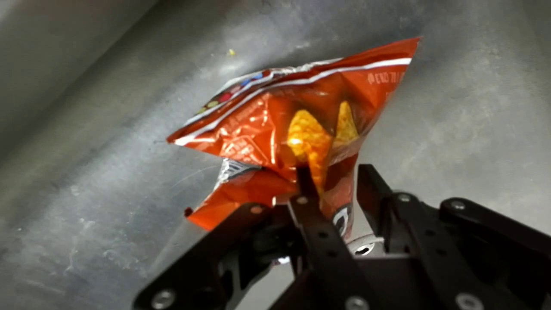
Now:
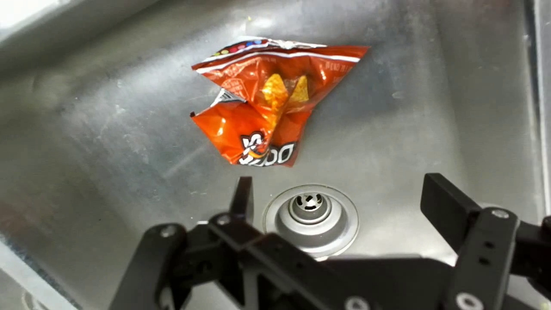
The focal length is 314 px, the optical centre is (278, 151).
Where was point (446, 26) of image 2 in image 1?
out of view
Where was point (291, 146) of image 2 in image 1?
[344, 212]
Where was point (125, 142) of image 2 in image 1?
[107, 262]
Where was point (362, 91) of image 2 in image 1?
[407, 102]
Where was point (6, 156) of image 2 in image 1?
out of view
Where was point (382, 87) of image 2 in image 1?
[433, 89]
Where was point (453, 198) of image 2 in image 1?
on the gripper
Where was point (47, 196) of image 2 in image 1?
out of view
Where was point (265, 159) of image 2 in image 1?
hidden
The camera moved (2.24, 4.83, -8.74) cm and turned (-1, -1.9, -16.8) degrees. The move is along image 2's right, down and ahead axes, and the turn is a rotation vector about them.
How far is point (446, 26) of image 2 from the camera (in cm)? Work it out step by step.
Same point in image 1: out of view, so can't triangulate
Estimated depth ≈ 24.4 cm
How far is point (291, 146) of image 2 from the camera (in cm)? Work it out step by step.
Same point in image 1: (344, 212)
Lens distortion: small
Corrected for the turn = (344, 212) rotated by (1, 1.9, 16.8) degrees = (335, 225)
Disparity in y = 225 - 146 = 79 px
Pixels from centre = 225 - 151 = 74 px
Depth = (focal length · move down - pixels from centre · move ahead) / disparity = (314 · 4.83 - 74 · (-8.74)) / 79 = (1516.62 - (-646.76)) / 79 = 2163.38 / 79 = 27.4 cm
